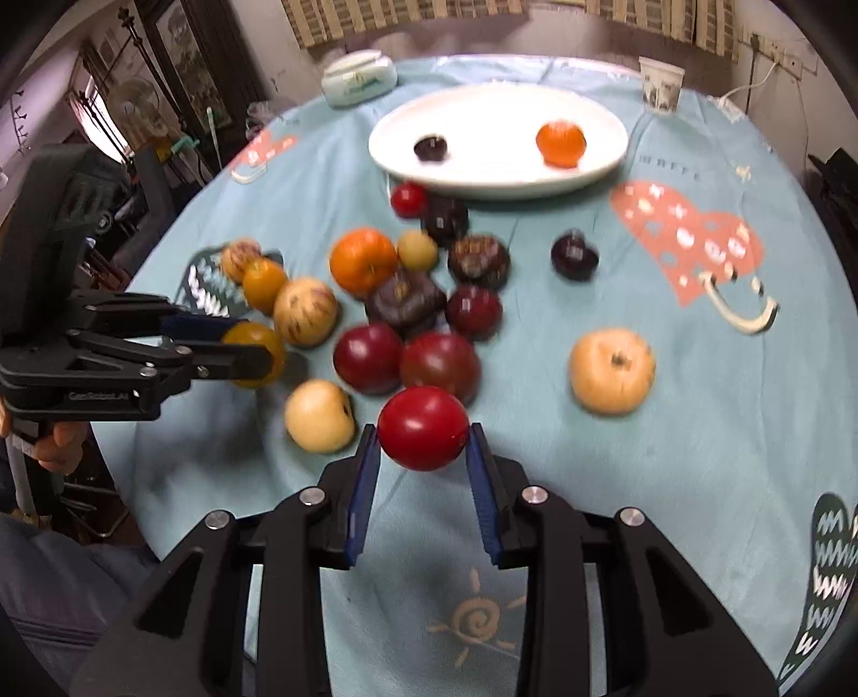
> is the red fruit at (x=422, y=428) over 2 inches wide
no
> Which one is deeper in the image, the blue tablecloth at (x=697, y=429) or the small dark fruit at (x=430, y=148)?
the small dark fruit
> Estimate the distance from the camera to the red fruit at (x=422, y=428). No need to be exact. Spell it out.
four inches
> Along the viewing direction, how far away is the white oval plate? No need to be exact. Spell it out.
eight inches
